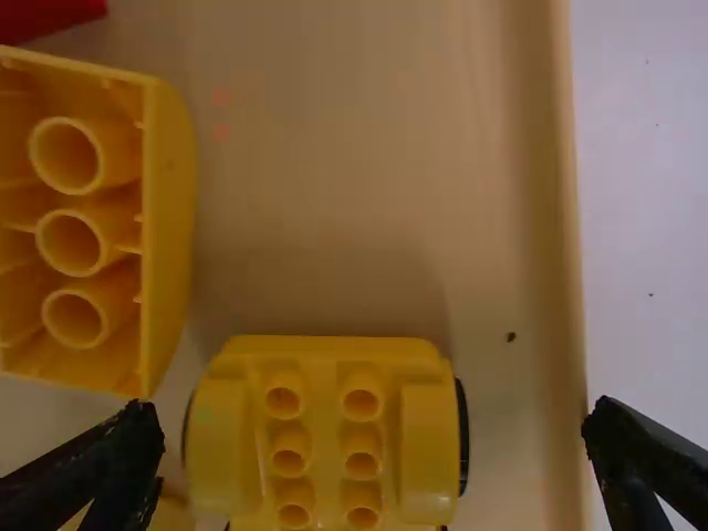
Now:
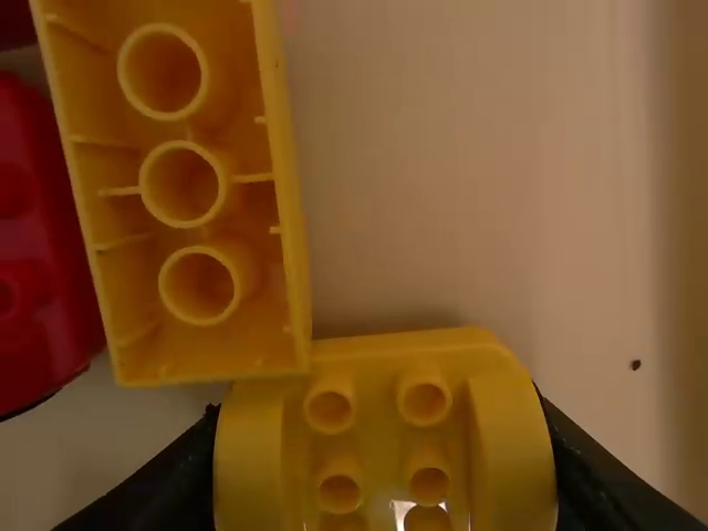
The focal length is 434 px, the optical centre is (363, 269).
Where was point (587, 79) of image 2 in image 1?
[450, 72]
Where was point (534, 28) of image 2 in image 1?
[395, 26]
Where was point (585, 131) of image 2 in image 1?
[452, 122]
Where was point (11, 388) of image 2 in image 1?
out of view
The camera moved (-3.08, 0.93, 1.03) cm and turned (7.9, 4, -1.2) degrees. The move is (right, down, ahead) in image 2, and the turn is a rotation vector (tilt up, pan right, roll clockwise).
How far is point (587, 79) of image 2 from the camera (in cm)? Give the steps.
Match in image 1: (450, 72)
Lens distortion: small
With the camera's turn undone = (450, 72) rotated by (-7.9, -4, 1.2) degrees = (419, 144)
Shift in x = 419 − 587 = -168 px
Pixels from centre = 419 − 363 = 56 px
Depth = (focal length × move right − pixels from centre × move ahead) ÷ shift = (434 × (-3.08) − 56 × 1.03) ÷ (-168) = (-1336.72 − 57.68) ÷ (-168) = -1394.4 ÷ (-168) = 8.3 cm
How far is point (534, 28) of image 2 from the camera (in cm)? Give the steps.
Match in image 1: (395, 26)
Lens distortion: small
With the camera's turn undone = (395, 26) rotated by (-7.9, -4, 1.2) degrees = (368, 100)
Shift in x = 368 − 534 = -166 px
Pixels from centre = 368 − 363 = 5 px
Depth = (focal length × move right − pixels from centre × move ahead) ÷ shift = (434 × (-3.08) − 5 × 1.03) ÷ (-166) = (-1336.72 − 5.15) ÷ (-166) = -1341.87 ÷ (-166) = 8.1 cm
